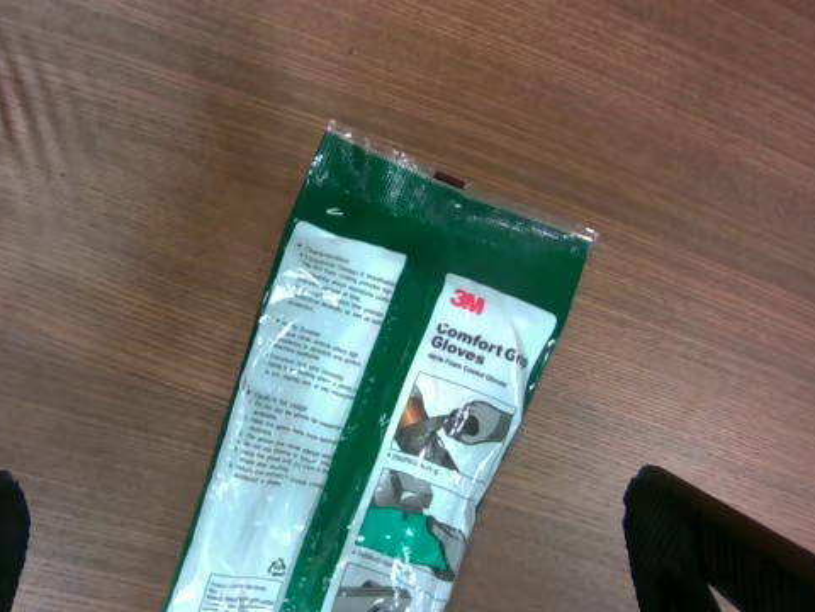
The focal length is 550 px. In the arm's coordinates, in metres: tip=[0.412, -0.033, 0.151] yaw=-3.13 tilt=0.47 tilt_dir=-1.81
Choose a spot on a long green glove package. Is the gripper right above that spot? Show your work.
Long green glove package: pixel (423, 286)
Going straight down, the gripper lands at: (293, 382)
Offset right in the picture ≈ 0.058 m
Offset up in the picture ≈ 0.043 m
Picture right, in the arm's axes = (cos(yaw), sin(yaw)) = (cos(-3.13), sin(-3.13)) = (-1.000, -0.012)
Picture up, in the arm's axes = (-sin(yaw), cos(yaw)) = (0.012, -1.000)
Move = offset right × picture right + offset up × picture up = 0.058 × (-1.000, -0.012) + 0.043 × (0.012, -1.000) = (-0.057, -0.044) m
Target = tip + move = (0.412, -0.033) + (-0.057, -0.044) = (0.355, -0.077) m
Distance to move = √((-0.057)² + (-0.044)²) = 0.072 m
Lined up (within 0.02 m)? 0.072 ≥ 0.02, so no
